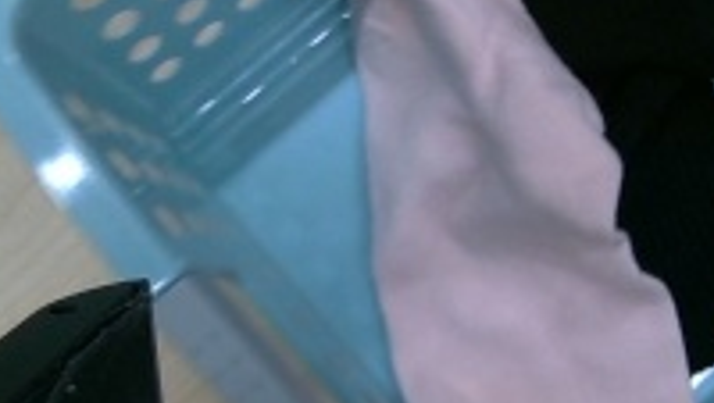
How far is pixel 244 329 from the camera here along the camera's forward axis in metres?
0.151

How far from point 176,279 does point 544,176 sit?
0.087 m

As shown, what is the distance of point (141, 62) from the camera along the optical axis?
8.07 inches

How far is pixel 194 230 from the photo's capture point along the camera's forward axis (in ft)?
0.579

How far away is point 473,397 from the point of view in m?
0.215

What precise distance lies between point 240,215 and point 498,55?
88 millimetres

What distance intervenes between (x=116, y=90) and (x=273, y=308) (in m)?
0.068

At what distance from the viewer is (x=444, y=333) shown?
8.63 inches

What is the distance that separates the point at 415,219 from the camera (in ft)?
0.706

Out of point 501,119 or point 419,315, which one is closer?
point 501,119

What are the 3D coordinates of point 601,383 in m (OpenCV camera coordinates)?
(0.068, 0.051, 0.207)

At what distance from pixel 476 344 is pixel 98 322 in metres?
0.150

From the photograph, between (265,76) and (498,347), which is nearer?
(498,347)

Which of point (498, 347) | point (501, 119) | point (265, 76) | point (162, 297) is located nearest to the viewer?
point (162, 297)

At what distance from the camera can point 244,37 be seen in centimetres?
23.2

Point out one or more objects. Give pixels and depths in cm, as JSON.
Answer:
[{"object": "black sock", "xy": [683, 169], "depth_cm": 21.9}, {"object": "pink sock", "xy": [512, 244], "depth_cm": 20.7}]

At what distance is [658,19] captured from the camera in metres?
0.205

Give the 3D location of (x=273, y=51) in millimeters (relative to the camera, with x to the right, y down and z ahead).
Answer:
(-24, -44, 237)
